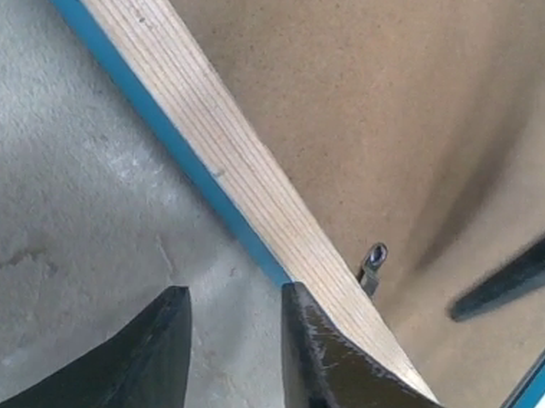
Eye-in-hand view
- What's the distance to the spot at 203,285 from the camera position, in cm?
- about 16.4cm
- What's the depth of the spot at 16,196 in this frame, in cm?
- about 13.0cm
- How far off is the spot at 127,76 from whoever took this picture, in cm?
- about 12.2cm
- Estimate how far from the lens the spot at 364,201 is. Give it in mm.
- about 175mm
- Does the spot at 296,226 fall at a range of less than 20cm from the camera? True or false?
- true
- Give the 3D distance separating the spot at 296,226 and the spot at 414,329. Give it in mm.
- about 78mm
